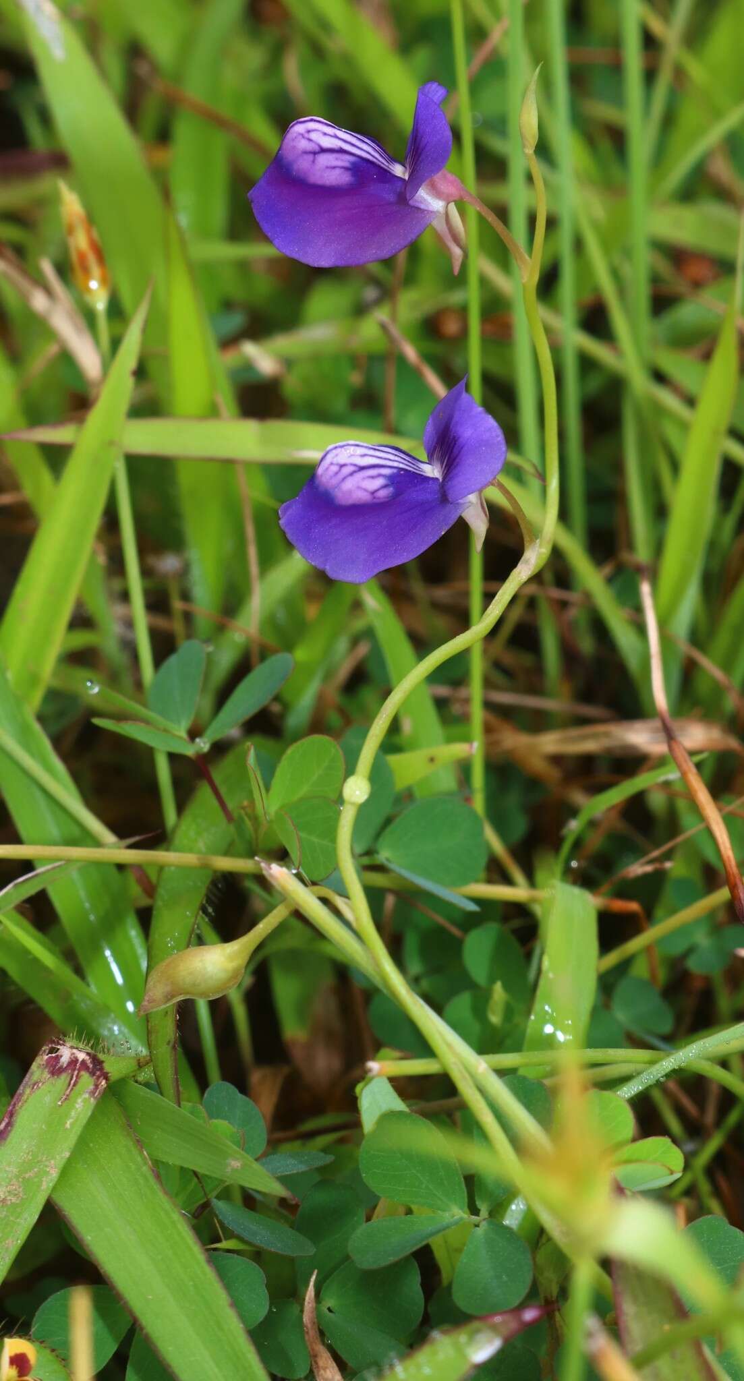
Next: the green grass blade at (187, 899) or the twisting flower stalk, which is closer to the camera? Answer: The twisting flower stalk.
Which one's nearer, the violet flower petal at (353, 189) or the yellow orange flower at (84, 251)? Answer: The violet flower petal.
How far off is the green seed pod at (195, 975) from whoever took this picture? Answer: 9.3 cm.
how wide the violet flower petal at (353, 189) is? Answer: 1.1 cm.
